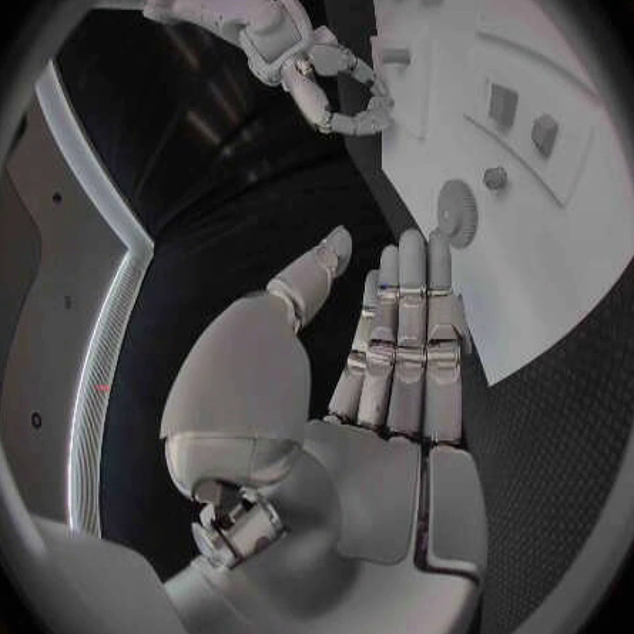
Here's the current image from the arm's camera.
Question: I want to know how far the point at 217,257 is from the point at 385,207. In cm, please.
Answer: 102.0 centimeters

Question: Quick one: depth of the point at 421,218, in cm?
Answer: 26.8 centimeters

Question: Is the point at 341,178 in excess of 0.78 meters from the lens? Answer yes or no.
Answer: yes

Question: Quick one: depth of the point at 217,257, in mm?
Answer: 1072 millimeters

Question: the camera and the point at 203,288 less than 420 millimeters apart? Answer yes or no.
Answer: no

